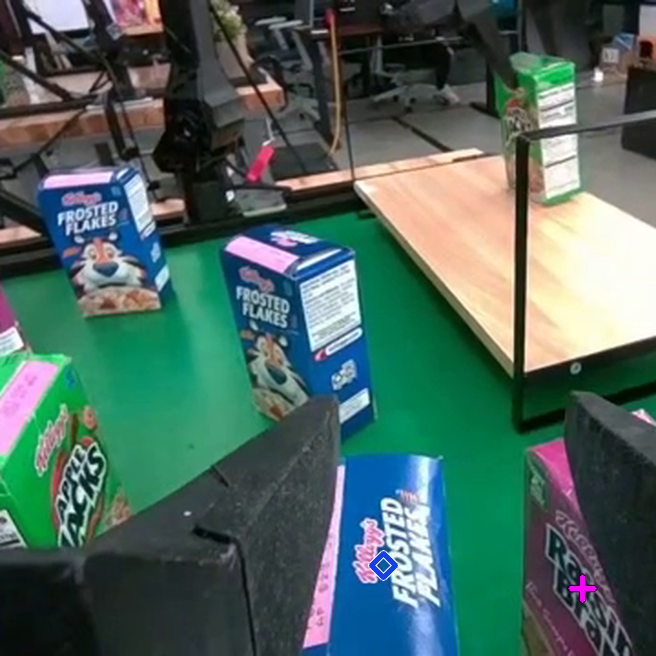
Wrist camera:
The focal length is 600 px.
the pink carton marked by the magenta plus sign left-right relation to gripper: Right
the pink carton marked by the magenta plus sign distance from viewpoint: 0.168 m
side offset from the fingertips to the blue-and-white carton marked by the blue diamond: 0.017 m to the left
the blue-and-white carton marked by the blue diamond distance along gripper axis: 0.017 m
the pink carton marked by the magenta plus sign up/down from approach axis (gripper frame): 0.073 m down
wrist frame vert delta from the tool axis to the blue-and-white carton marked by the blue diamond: 0.048 m down
